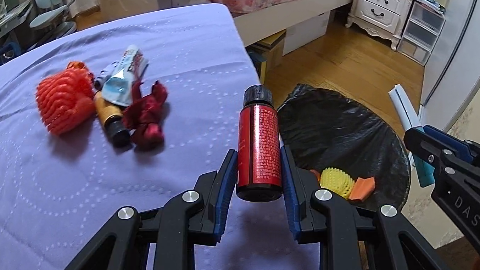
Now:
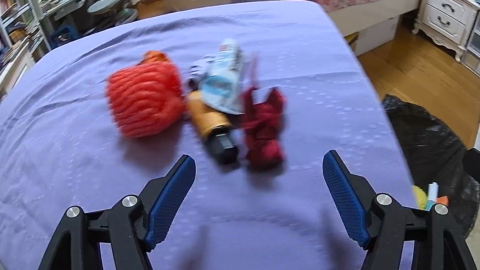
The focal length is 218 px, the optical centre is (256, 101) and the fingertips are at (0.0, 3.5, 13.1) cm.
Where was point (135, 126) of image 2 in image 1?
[56, 123]
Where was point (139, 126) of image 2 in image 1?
[58, 122]
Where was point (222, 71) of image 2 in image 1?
[121, 73]
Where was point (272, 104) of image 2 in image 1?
[154, 95]
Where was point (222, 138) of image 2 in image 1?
[115, 126]
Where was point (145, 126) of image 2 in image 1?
[62, 122]
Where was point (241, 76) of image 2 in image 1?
[141, 75]
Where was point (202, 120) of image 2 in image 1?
[103, 113]
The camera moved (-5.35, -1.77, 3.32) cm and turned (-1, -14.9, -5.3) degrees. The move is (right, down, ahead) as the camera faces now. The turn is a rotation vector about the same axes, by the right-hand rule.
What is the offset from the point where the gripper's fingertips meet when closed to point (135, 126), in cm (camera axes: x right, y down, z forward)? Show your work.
In image 1: (56, 123)
Lens distortion: too large to triangulate
Estimated depth: about 14.7 cm
Right of the camera: about -9.2 cm
Down from the camera: about 1.9 cm
From the fingertips = (right, down, depth) - fingertips = (-9.2, 1.9, 14.7) - (0.0, 3.5, 13.1) = (-9.2, -1.6, 1.6) cm
If I closed now, would that point be between the fingertips? no
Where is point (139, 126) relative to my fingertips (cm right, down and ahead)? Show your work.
In image 1: (58, 122)
Lens distortion: too large to triangulate
Estimated depth: about 14.5 cm
Right of the camera: about -8.7 cm
Down from the camera: about 1.9 cm
From the fingertips = (right, down, depth) - fingertips = (-8.7, 1.9, 14.5) - (0.0, 3.5, 13.1) = (-8.7, -1.6, 1.4) cm
If I closed now, would that point be between the fingertips? no
